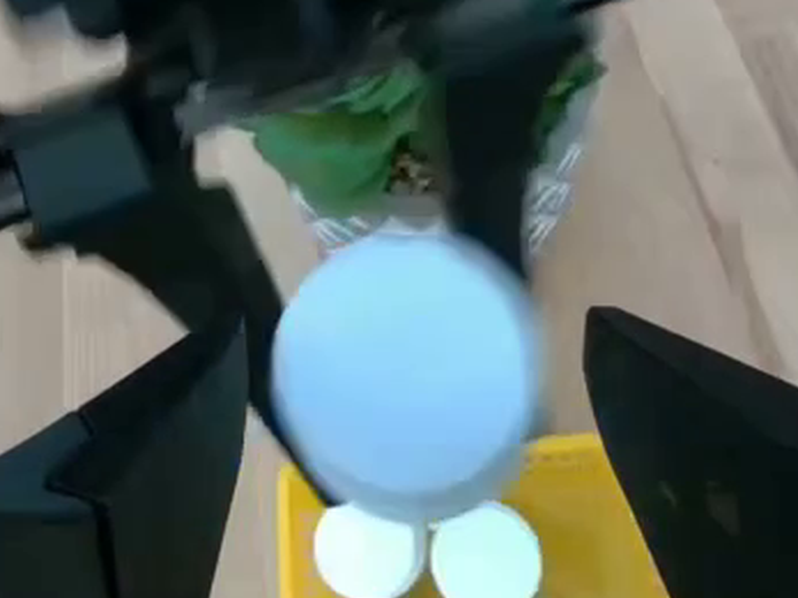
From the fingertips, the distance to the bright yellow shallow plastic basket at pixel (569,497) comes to 25 centimetres.
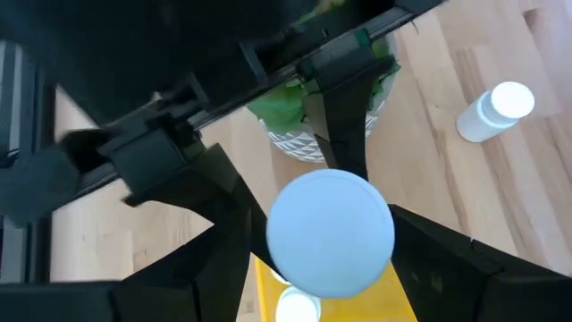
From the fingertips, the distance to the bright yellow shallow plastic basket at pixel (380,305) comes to 24 centimetres.
